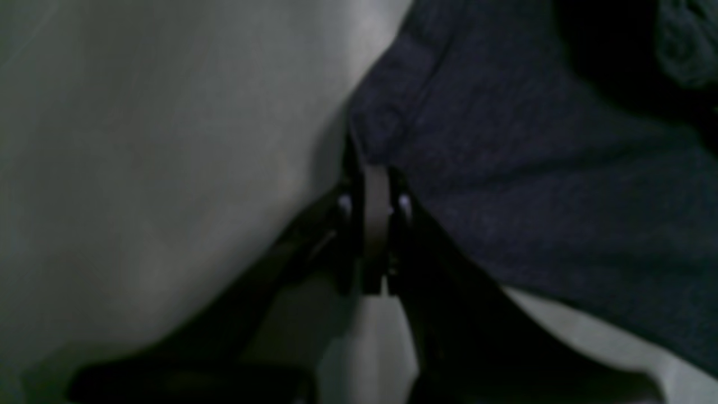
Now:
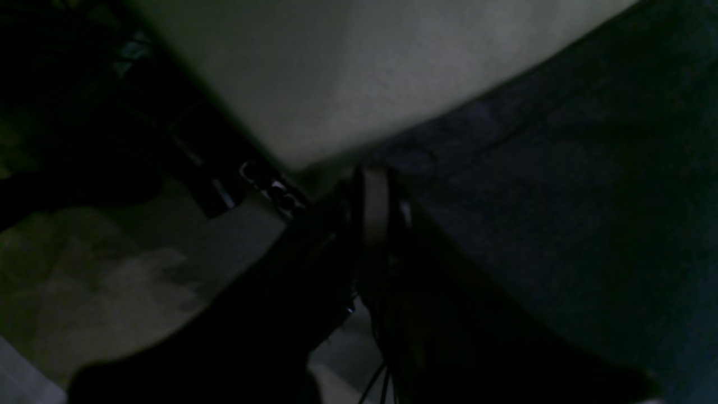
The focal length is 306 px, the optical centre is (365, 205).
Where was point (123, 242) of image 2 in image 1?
out of view
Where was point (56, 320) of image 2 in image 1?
out of view
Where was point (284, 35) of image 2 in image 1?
out of view
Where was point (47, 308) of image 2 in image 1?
out of view
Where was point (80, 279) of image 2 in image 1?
out of view
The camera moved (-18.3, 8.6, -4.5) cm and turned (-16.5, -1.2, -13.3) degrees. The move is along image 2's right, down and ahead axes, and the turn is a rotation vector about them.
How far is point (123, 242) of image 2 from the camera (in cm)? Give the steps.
Same point in image 1: out of view, so can't triangulate
Estimated depth ≈ 85.9 cm
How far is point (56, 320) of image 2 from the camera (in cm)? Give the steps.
Same point in image 1: out of view, so can't triangulate
Estimated depth ≈ 87.0 cm
